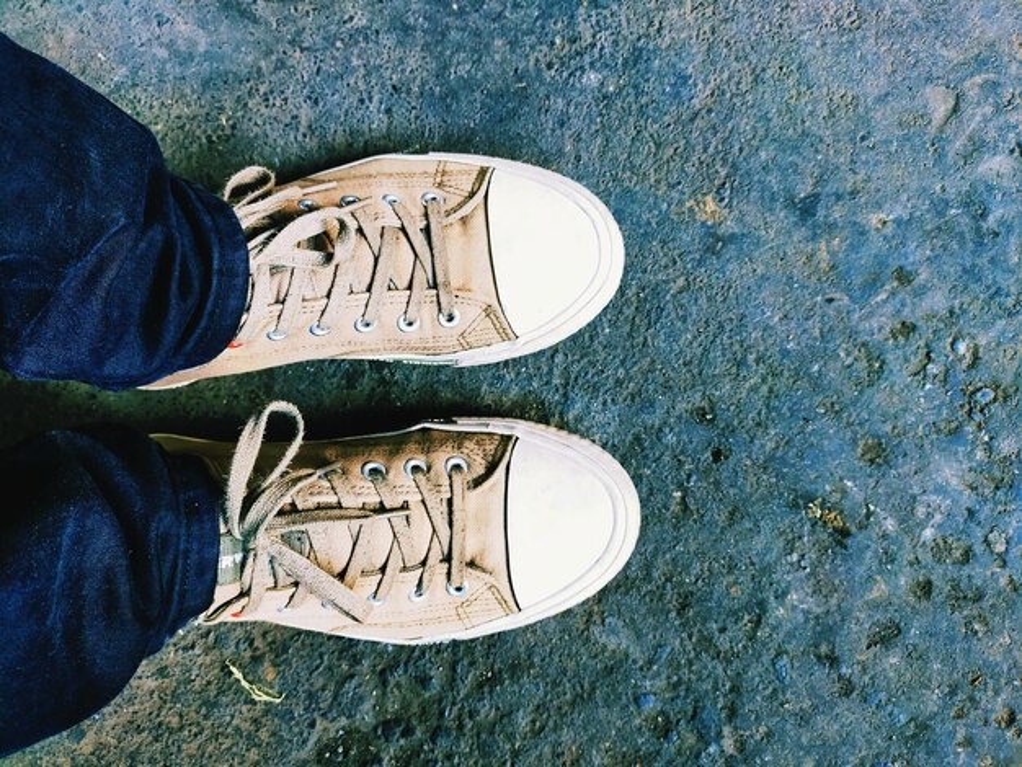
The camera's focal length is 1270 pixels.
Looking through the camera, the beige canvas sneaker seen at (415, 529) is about sixty-four centimetres away.
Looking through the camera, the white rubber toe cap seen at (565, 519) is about sixty-four centimetres away.
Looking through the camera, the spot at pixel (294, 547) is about sixty-two centimetres away.
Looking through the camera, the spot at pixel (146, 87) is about sixty-eight centimetres away.
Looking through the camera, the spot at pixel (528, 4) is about sixty-seven centimetres away.
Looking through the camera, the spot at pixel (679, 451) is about sixty-six centimetres away.
